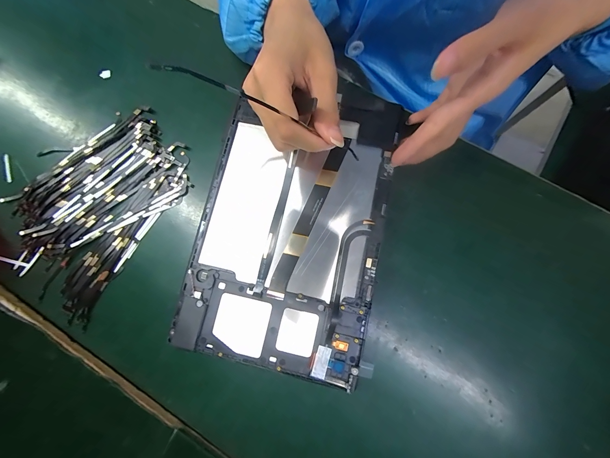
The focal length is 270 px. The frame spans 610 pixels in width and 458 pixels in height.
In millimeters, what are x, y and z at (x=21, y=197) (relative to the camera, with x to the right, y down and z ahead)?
(-277, -31, 261)

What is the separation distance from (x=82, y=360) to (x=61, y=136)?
22.2cm

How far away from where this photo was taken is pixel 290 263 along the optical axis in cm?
21.9

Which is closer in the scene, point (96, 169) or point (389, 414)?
point (389, 414)

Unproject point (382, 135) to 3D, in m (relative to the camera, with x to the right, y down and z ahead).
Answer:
(0.068, -0.082, 0.235)

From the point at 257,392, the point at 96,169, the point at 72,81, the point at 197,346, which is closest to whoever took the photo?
the point at 197,346

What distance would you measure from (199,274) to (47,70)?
11.89 inches

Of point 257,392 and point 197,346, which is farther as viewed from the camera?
point 257,392

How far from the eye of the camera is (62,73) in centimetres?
29.6

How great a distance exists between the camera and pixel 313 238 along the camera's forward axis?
224 mm

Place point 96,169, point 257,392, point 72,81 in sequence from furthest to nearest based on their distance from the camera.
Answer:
point 72,81, point 96,169, point 257,392

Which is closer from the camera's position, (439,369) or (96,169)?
(439,369)

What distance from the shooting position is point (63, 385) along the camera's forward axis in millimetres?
223

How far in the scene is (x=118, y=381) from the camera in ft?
0.72

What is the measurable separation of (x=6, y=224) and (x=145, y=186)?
14.5cm

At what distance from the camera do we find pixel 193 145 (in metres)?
0.27

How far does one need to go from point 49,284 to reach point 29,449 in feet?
0.44

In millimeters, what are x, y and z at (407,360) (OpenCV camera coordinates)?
(86, 110, 224)

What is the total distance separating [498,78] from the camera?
181mm

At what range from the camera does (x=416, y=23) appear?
284 millimetres

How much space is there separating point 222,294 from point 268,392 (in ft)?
0.31

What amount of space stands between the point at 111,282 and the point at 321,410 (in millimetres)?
219

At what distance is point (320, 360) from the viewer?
20.1cm
